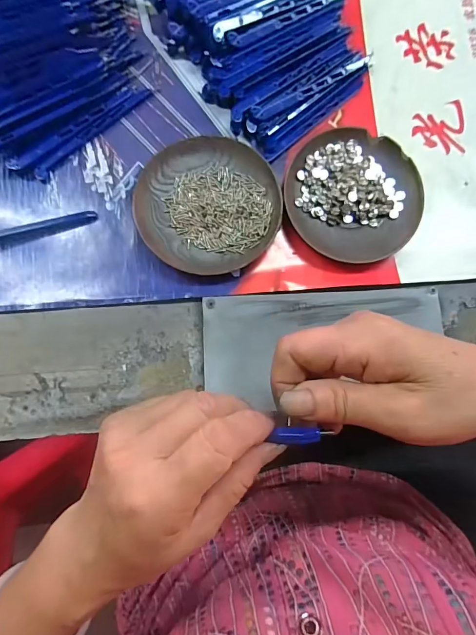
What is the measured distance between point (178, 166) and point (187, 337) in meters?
0.144

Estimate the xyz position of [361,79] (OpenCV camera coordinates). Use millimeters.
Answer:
(112, -216, 333)

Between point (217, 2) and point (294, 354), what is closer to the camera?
point (294, 354)

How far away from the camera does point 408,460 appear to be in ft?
1.563

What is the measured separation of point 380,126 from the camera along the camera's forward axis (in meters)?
0.331

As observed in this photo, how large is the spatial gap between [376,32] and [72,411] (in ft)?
1.411

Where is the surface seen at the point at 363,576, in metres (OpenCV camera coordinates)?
(0.081, 0.168, 0.239)

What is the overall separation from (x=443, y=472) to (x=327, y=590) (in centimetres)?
27.5

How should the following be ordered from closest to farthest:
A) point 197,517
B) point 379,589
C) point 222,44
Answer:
point 197,517 → point 379,589 → point 222,44

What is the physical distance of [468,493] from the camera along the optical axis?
426mm

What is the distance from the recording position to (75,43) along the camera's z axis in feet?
0.988

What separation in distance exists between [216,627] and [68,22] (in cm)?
45.3

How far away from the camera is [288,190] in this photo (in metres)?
0.305

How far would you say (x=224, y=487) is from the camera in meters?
0.183

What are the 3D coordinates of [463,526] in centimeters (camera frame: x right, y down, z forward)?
(26.1, 24.2, 42.5)

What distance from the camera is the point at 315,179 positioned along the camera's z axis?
307 millimetres

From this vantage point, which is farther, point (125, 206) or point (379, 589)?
point (125, 206)

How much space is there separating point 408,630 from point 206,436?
0.179 meters

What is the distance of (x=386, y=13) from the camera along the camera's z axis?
34.6cm

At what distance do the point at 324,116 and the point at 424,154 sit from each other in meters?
0.096

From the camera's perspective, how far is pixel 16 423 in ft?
0.937

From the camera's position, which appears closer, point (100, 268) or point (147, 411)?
point (147, 411)

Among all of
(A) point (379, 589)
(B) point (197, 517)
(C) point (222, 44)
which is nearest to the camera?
(B) point (197, 517)
